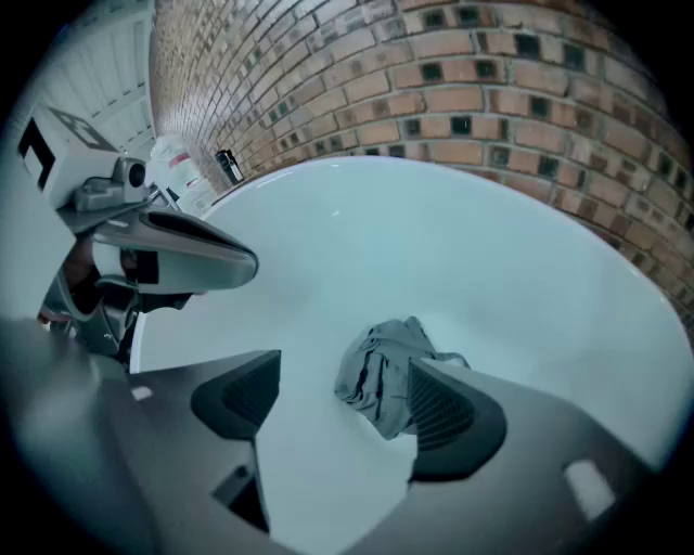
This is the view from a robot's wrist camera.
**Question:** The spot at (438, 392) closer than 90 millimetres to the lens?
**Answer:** Yes

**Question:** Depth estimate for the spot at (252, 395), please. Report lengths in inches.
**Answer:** The spot at (252, 395) lies at roughly 2.2 inches from the camera.

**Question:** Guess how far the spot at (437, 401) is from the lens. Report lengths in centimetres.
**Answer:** The spot at (437, 401) has a depth from the camera of 5.3 centimetres.

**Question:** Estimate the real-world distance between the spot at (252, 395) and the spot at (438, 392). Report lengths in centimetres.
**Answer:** The segment joining the spot at (252, 395) and the spot at (438, 392) has a length of 7.9 centimetres.

